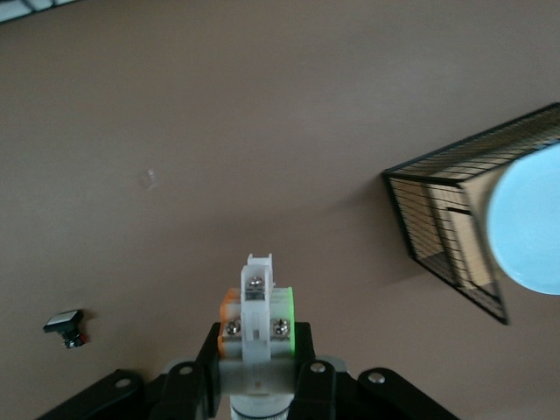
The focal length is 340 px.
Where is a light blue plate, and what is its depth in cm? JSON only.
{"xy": [523, 207], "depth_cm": 39.5}
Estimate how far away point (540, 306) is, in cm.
59.2
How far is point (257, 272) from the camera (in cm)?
14.3
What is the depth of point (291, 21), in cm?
51.3
